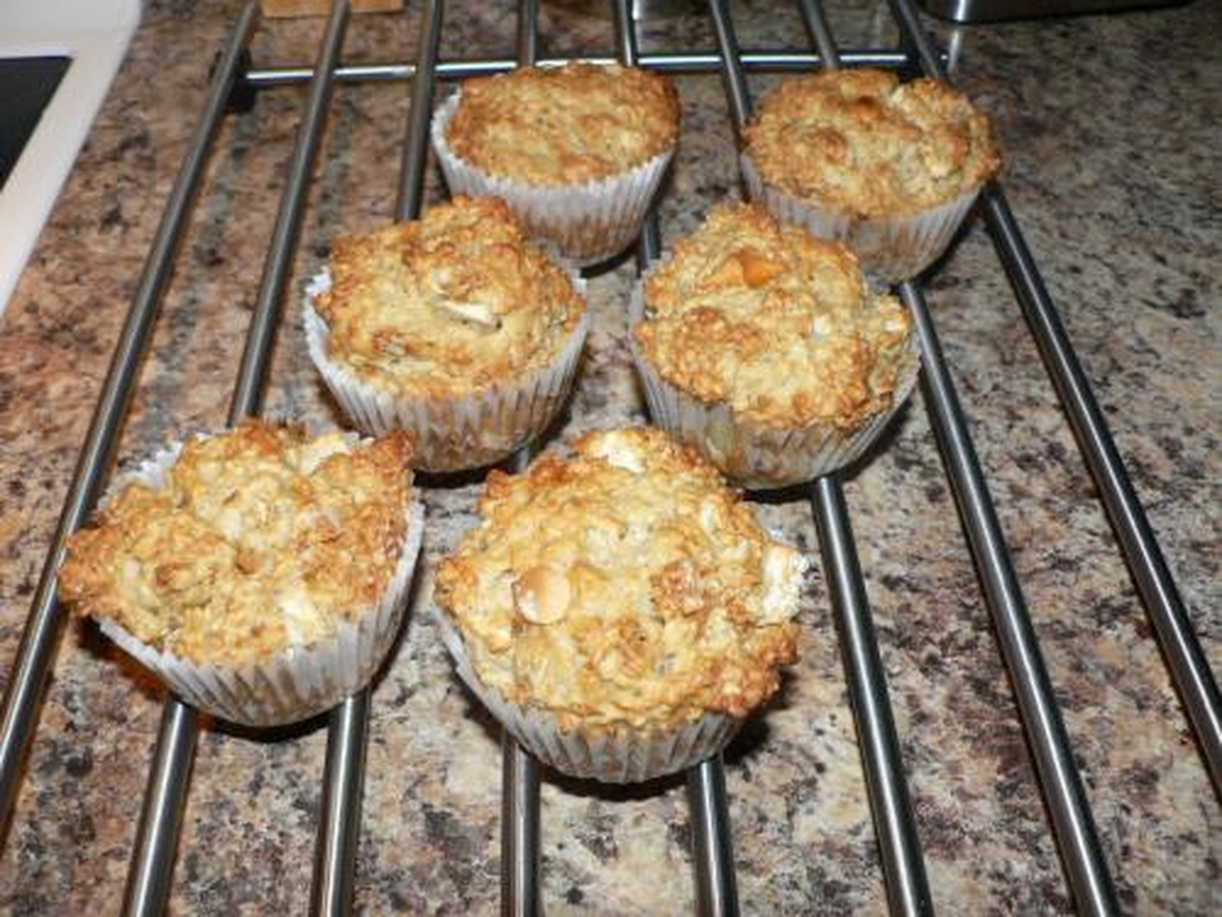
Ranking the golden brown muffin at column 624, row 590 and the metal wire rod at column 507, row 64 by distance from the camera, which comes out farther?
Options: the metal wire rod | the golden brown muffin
the metal wire rod
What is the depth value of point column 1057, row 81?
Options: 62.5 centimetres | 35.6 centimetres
62.5 centimetres
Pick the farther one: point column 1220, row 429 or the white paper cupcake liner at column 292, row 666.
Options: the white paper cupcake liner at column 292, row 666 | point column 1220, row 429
point column 1220, row 429
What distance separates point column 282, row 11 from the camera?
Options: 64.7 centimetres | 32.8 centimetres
64.7 centimetres
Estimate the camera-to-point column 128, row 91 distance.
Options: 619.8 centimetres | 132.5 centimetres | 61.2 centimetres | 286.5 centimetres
61.2 centimetres
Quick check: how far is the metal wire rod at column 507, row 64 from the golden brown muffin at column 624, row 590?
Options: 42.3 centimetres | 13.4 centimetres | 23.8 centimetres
23.8 centimetres
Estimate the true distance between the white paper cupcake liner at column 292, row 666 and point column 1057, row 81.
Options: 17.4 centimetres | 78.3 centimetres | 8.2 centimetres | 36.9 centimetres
36.9 centimetres
